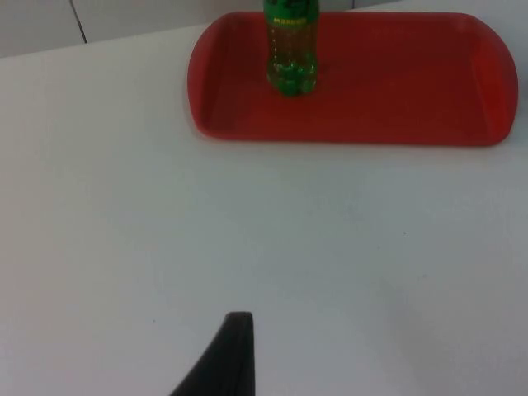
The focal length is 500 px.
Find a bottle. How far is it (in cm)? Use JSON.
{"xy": [290, 49], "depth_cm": 57.4}
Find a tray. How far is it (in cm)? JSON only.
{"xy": [462, 99], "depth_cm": 60.3}
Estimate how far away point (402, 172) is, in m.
0.539
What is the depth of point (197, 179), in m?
0.543
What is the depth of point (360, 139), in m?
0.565
